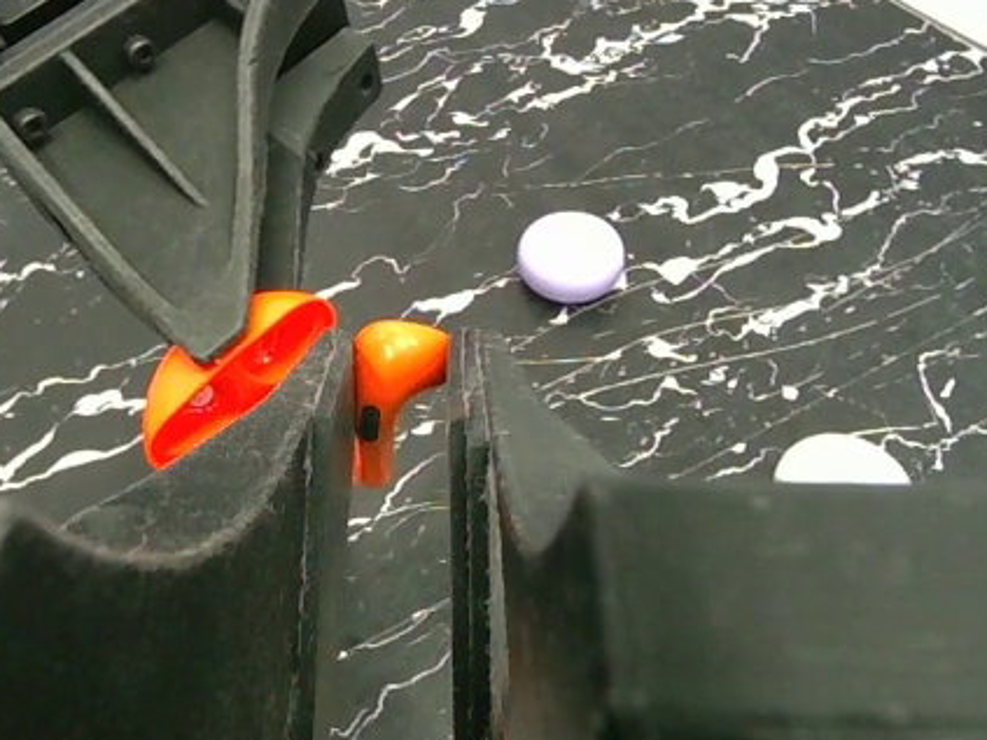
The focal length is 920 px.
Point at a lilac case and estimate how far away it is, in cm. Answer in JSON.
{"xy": [572, 253], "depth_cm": 41.9}
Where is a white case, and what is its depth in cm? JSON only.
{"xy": [841, 461], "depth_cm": 33.9}
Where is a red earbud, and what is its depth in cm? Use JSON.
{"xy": [393, 370], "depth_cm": 14.0}
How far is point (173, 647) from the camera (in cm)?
4.8
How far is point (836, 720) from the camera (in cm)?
2.9
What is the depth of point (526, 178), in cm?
48.7
